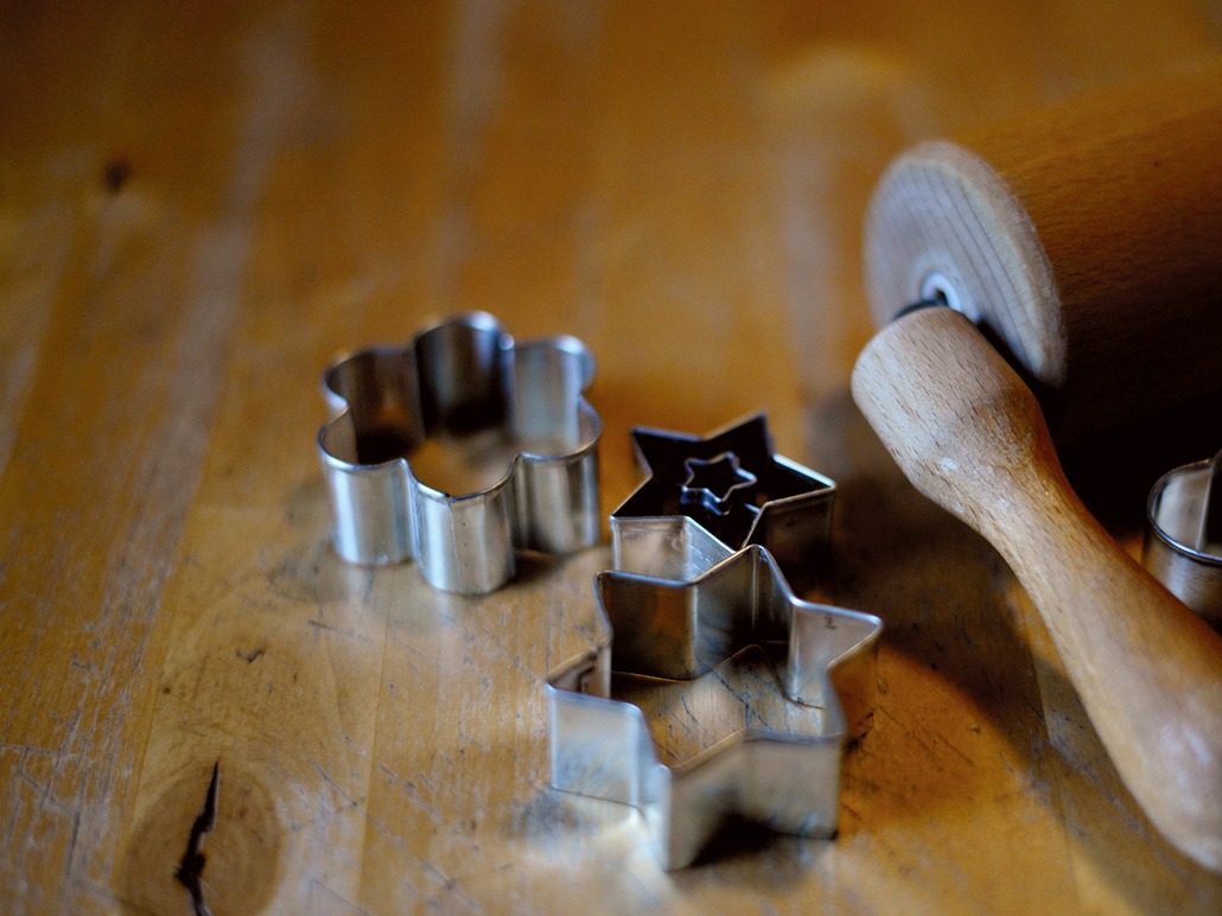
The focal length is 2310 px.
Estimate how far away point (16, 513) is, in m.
0.39
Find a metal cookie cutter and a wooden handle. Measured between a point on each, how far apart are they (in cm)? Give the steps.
Metal cookie cutter: pixel (711, 704), depth ≈ 35.4 cm
Wooden handle: pixel (1099, 605), depth ≈ 32.8 cm
Gap in the image plane ≈ 5.8 cm
Depth gap = 35.4 - 32.8 = 2.6 cm
Straight-line distance = sqrt(gap in the image plane^2 + depth gap^2) = sqrt(5.8^2 + 2.6^2) = 6.4 cm
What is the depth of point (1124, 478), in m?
0.40
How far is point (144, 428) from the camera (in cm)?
41.0
